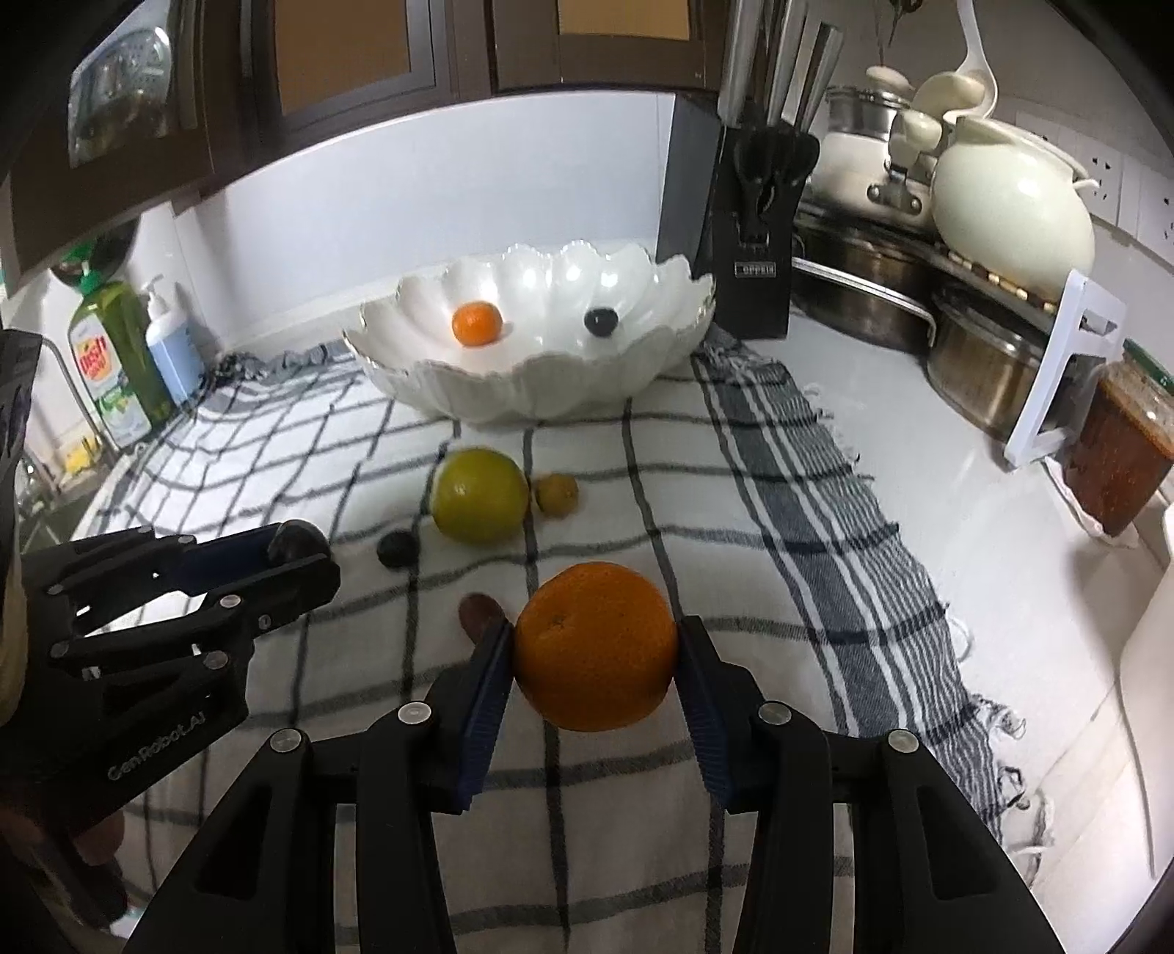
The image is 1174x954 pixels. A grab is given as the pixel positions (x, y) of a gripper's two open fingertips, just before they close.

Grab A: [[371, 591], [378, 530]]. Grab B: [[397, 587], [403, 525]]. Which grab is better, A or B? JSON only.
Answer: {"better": "B", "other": "slips"}

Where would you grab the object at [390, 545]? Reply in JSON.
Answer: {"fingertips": [[399, 585], [401, 525]]}

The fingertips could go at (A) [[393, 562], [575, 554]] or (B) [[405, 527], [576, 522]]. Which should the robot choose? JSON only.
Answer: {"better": "B", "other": "slips"}

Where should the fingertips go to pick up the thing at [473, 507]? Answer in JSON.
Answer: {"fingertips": [[420, 539], [550, 498]]}

